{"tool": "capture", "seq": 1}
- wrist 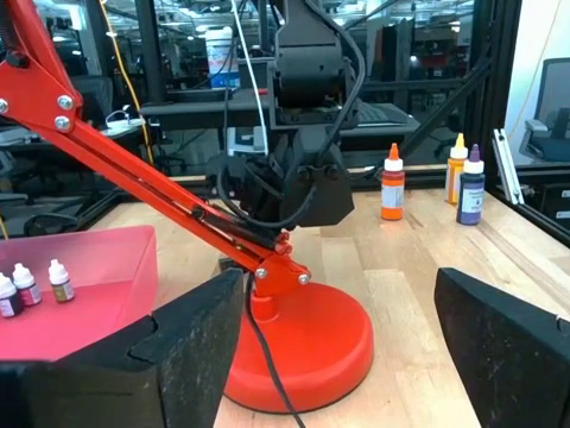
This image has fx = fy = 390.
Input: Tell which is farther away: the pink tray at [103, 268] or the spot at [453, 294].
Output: pink tray at [103, 268]
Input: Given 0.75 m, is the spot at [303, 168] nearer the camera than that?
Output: Yes
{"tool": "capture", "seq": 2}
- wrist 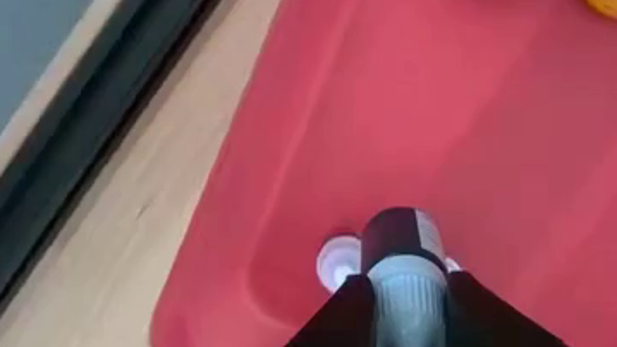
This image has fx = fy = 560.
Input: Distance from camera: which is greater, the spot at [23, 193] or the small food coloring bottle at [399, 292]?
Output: spot at [23, 193]
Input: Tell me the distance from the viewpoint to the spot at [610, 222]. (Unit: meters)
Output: 0.20
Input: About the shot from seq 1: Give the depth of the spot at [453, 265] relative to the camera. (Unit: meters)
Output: 0.47
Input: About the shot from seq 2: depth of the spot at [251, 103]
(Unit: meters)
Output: 0.21
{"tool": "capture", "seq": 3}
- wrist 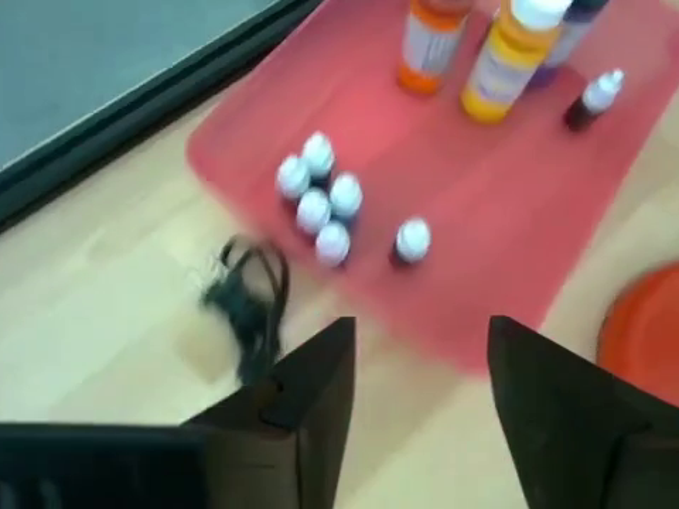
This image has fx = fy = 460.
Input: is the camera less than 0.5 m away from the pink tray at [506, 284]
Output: Yes
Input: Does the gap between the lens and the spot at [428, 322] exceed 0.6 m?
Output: No
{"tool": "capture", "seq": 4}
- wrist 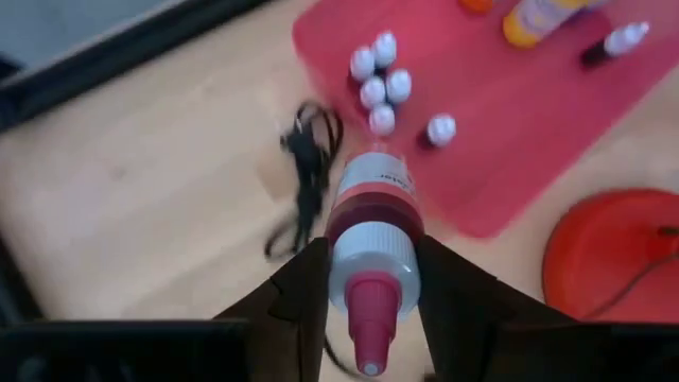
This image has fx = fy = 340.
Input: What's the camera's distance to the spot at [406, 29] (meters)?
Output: 0.28
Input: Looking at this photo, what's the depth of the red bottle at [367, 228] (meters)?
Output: 0.10
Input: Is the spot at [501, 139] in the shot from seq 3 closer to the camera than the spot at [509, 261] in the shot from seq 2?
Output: No
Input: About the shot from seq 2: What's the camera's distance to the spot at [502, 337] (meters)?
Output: 0.07
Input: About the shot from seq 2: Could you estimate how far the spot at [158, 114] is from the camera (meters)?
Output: 0.21
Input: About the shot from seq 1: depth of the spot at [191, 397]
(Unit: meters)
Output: 0.07
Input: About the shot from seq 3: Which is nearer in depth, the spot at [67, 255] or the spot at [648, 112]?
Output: spot at [67, 255]
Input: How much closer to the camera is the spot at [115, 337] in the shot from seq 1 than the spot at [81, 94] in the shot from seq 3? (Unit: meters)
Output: 0.23
